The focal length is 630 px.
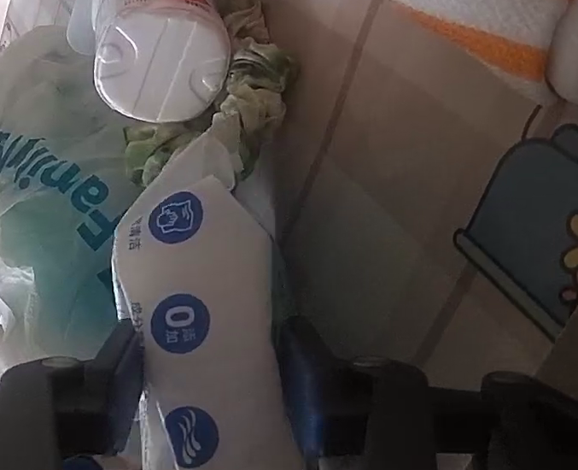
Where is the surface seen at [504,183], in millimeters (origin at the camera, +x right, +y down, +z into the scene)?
(54, -12, 154)

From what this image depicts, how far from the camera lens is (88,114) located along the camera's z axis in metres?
0.286

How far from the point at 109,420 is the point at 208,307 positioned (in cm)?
4.0

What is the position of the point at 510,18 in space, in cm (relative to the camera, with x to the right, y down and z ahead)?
(4.4, -4.1, 11.4)

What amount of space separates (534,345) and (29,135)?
22.9cm

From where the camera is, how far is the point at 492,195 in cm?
15.7

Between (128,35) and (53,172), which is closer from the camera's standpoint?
(128,35)

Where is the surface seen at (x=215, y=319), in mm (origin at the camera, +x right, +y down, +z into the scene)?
(-15, 17, 128)

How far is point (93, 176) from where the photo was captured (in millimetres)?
255

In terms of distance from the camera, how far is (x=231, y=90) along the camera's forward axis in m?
0.220

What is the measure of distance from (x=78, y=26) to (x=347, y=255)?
0.153 meters

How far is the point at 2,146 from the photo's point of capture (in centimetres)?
27.8

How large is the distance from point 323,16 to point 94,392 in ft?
0.517

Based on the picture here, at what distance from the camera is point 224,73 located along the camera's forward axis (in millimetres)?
224

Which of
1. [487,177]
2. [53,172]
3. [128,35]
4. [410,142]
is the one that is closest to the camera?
[487,177]

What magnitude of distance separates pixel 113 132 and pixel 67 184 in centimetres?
3.8

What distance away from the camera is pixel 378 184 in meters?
0.191

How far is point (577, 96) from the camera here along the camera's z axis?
11.6 centimetres

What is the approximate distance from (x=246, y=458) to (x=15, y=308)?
168 millimetres

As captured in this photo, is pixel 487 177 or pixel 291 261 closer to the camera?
pixel 487 177

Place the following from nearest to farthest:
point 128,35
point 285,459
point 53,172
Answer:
point 285,459 < point 128,35 < point 53,172

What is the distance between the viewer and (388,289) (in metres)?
0.188

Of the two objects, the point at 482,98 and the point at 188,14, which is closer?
the point at 482,98
